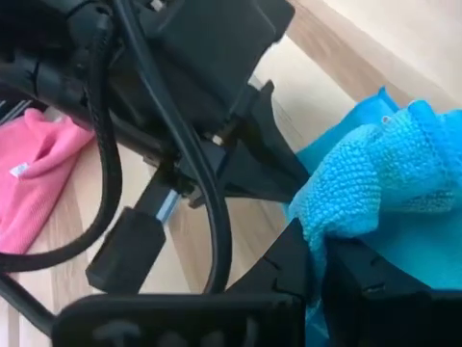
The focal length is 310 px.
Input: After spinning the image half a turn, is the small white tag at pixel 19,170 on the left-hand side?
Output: No.
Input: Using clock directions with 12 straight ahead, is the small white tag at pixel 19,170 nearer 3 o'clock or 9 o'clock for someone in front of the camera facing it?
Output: 3 o'clock.
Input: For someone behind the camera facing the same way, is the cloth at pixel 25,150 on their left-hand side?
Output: Yes.
